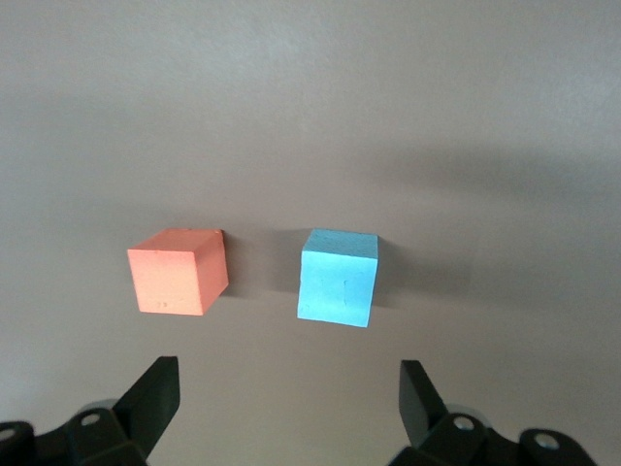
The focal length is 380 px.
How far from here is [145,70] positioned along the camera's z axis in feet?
1.051

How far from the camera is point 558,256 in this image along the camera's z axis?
0.324 meters

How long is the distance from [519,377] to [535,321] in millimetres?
63

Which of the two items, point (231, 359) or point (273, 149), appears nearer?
point (273, 149)

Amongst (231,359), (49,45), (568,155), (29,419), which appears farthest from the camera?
(29,419)

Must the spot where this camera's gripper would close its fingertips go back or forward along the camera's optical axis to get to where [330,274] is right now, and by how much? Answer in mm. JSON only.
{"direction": "forward", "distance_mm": 132}

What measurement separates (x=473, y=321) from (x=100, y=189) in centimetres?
38.0

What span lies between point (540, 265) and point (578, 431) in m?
0.192

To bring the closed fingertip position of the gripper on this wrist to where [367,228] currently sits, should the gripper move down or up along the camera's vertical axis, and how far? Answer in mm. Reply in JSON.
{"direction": "up", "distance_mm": 70}

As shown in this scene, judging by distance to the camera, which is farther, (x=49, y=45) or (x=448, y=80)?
(x=49, y=45)

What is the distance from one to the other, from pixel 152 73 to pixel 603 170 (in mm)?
380

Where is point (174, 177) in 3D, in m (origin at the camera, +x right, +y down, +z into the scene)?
(-0.130, -0.056, 0.349)

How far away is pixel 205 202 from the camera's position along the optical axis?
0.353 m

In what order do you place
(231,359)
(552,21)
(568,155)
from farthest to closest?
(231,359) > (568,155) > (552,21)

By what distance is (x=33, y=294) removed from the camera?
0.418m

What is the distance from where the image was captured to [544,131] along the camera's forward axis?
0.963 ft

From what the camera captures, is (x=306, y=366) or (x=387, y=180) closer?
(x=387, y=180)

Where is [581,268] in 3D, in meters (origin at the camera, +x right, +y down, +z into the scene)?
(0.233, 0.027, 0.324)

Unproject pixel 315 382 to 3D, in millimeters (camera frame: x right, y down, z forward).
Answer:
(2, 157, 404)

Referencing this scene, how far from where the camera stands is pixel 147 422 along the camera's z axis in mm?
123

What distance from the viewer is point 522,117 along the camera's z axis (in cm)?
29.3

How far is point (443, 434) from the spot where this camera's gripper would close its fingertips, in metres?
0.079

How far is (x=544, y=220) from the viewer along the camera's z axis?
31.6cm

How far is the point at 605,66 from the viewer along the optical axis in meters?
0.274

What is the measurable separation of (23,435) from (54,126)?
0.340 meters

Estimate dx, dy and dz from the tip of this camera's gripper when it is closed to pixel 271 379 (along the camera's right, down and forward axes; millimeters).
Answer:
(-36, 93, 246)
